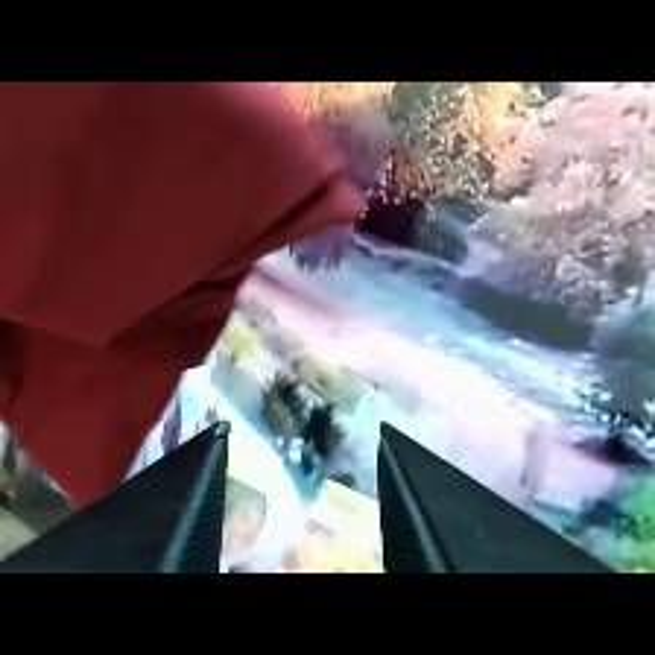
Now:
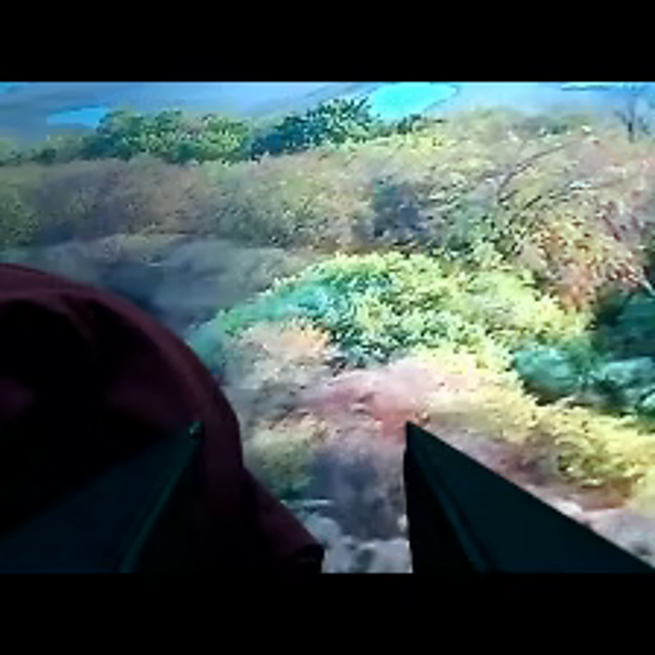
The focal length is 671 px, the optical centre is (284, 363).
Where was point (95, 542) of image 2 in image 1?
on the gripper
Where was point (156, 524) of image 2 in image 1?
on the gripper
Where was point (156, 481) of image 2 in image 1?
on the gripper
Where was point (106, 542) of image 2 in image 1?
on the gripper
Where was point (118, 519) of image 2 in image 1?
on the gripper
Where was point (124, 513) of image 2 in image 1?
on the gripper
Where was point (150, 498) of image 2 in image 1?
on the gripper
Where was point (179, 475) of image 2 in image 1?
on the gripper
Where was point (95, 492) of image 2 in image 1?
on the gripper
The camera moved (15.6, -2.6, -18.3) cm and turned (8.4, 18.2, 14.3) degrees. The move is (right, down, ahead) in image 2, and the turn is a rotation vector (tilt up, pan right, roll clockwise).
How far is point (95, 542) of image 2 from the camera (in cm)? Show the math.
In image 1: it moves with the camera, so can't triangulate
Estimated depth ≈ 10.5 cm
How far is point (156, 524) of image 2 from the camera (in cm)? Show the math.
In image 1: it moves with the camera, so can't triangulate
Estimated depth ≈ 12.7 cm
